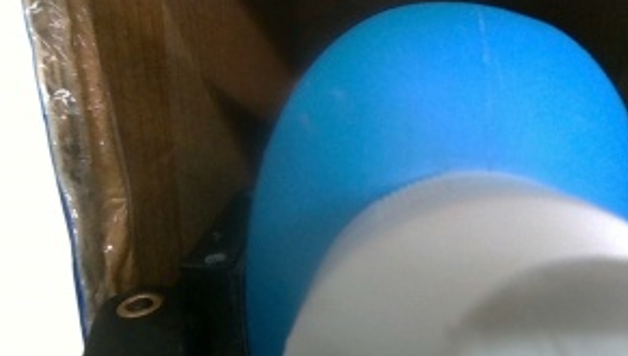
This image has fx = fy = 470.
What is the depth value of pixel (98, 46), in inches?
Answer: 2.6 in.
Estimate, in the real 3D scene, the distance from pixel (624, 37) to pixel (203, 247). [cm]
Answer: 9.3 cm.
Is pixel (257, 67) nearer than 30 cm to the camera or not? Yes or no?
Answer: Yes.
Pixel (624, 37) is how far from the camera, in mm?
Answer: 91 mm.
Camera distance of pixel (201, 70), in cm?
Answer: 10.2 cm.
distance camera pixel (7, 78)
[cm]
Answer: 25.4 cm.
